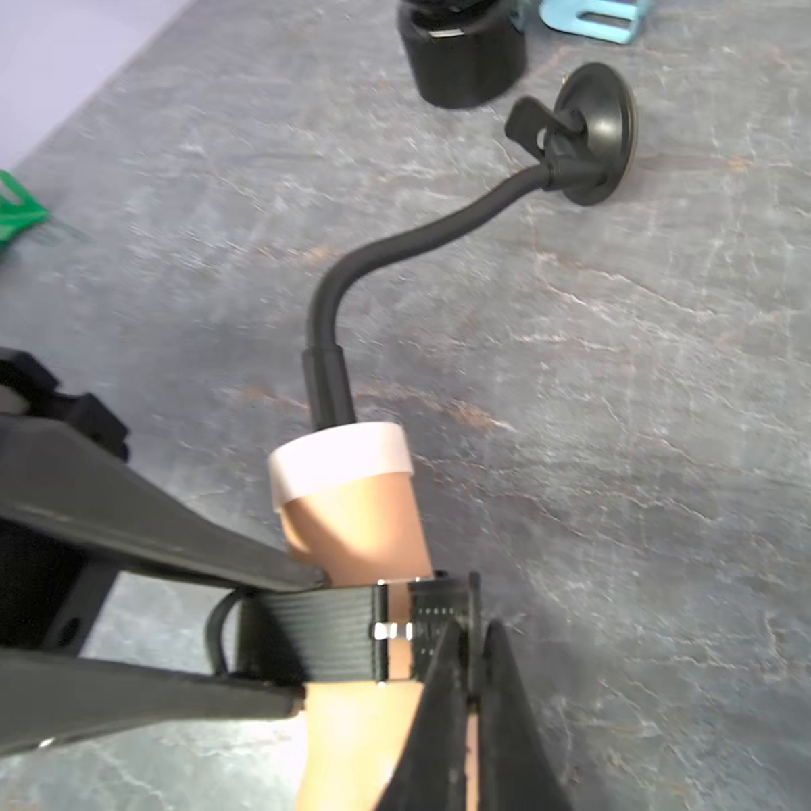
Operator: how far to strafe and how far to raise or lower to aim at the suction cup @ x=597, y=99
In inches, please.
Robot: 2.8 to the right; 4.4 up
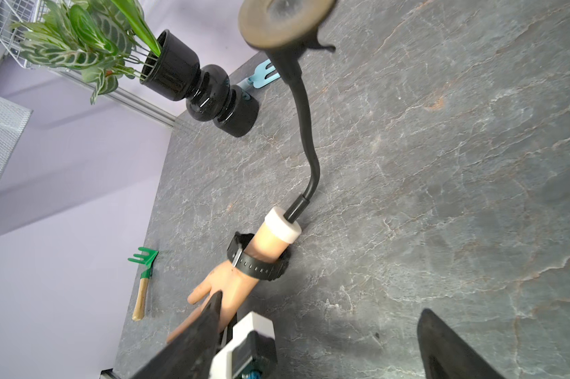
Operator: how far to strafe and how far to raise or lower to aim at the black vase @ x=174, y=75
In inches, please.
Robot: 9.2 to the left; 3.3 up
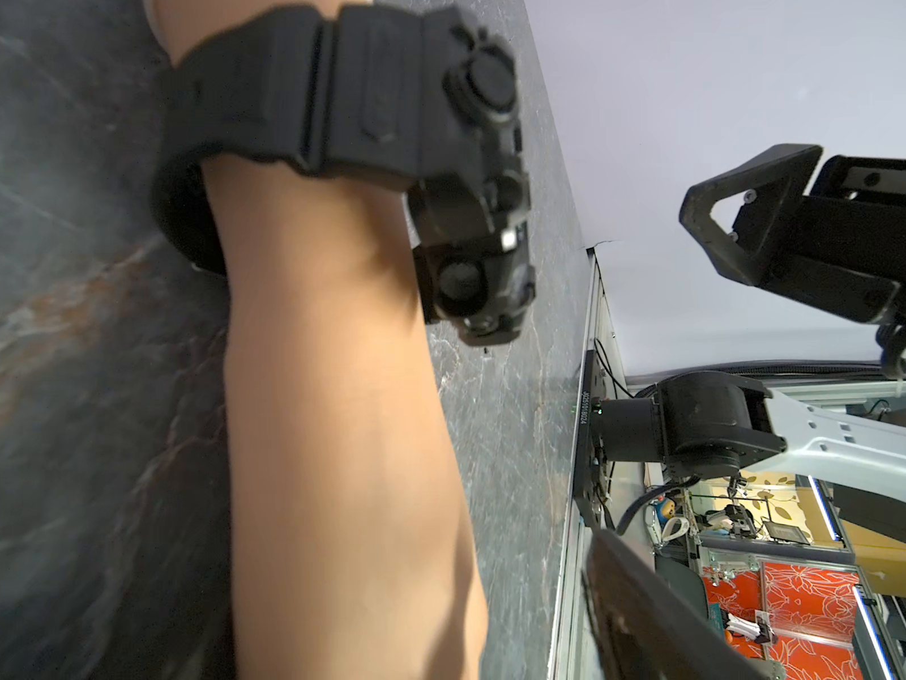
Operator: how far to strafe and how far to raise or lower to aim at the small all-black wristwatch
In inches, please.
Robot: 0.3 to the left; 3.6 up
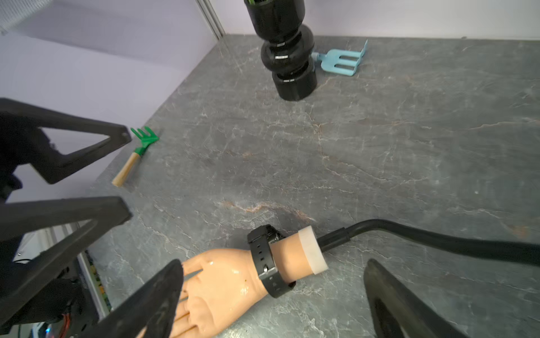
Operator: how far to strafe and how far to raise or lower to aim at the small all-black wristwatch
In inches, please.
Robot: 0.3 to the right; 4.1 down
